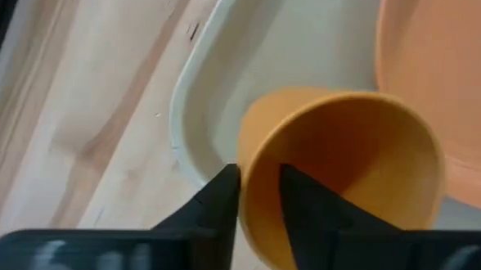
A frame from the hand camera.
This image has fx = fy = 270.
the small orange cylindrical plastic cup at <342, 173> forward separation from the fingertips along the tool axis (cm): 3
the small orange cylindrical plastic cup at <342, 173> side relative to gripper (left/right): right
